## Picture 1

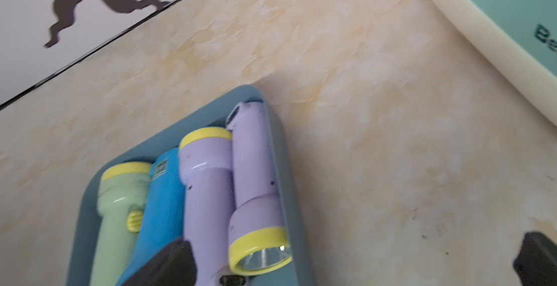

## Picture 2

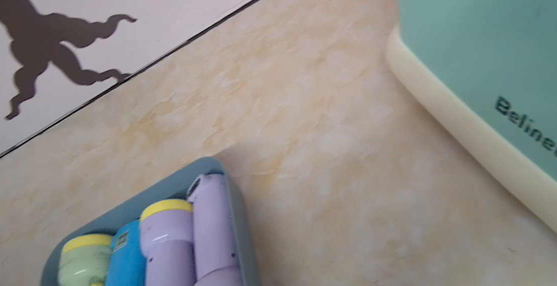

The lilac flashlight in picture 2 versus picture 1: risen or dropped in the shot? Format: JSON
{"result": "dropped"}

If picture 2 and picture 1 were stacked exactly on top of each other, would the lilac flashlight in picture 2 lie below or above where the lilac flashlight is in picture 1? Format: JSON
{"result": "below"}

